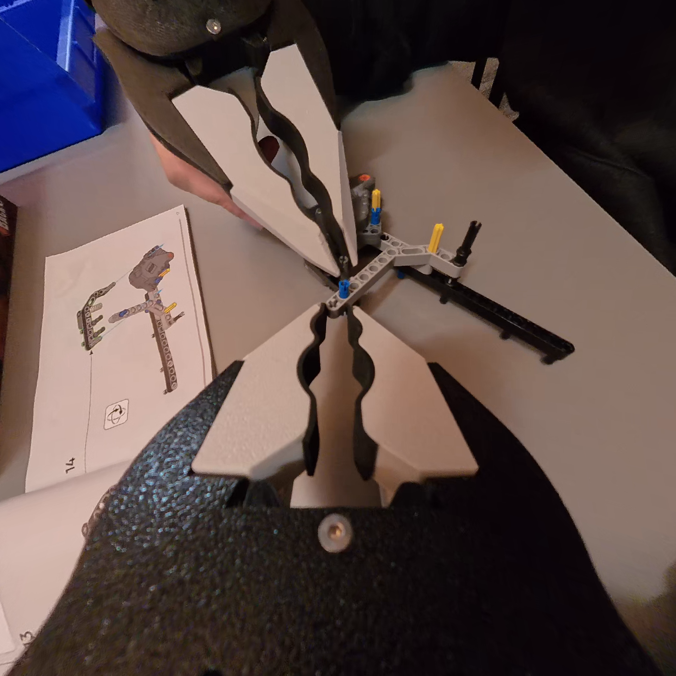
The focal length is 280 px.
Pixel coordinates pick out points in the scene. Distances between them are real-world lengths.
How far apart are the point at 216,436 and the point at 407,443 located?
48mm

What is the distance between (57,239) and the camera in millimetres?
252

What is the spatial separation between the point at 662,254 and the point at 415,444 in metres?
0.22

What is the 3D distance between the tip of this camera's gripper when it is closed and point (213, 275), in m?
0.12

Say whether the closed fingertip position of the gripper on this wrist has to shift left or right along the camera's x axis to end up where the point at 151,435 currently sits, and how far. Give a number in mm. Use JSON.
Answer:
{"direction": "left", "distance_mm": 114}

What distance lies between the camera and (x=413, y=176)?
0.22 metres

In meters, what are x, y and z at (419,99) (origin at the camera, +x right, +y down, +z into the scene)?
(0.071, -0.208, 0.247)

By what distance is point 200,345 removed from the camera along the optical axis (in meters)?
0.19

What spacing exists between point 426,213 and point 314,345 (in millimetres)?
155

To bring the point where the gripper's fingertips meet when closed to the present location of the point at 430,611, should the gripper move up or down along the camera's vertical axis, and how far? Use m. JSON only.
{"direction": "down", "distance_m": 0.054}

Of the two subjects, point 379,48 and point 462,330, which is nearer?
point 462,330

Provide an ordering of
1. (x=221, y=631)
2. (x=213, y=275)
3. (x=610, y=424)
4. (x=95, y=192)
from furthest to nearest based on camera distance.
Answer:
1. (x=95, y=192)
2. (x=213, y=275)
3. (x=610, y=424)
4. (x=221, y=631)

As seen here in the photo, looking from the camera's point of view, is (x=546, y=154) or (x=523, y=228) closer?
(x=523, y=228)

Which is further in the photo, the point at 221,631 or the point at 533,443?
the point at 533,443

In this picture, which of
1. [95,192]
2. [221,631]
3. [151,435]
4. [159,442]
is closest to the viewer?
[221,631]

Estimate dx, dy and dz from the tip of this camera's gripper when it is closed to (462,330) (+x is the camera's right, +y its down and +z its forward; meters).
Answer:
(0.075, 0.010, 0.019)

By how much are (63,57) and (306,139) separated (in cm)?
31.2

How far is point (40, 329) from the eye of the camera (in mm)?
220

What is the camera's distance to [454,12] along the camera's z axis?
0.22 meters

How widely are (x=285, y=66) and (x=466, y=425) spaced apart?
16.8 cm

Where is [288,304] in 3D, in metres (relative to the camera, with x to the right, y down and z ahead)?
(-0.034, -0.023, 0.196)

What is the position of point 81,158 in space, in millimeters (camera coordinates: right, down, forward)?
(-263, -183, 290)

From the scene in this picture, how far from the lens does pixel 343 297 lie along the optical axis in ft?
0.46

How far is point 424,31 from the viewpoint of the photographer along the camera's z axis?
0.761 ft

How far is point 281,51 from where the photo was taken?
130mm

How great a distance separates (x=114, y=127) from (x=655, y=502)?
0.51 meters

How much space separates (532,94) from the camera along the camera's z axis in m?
0.21
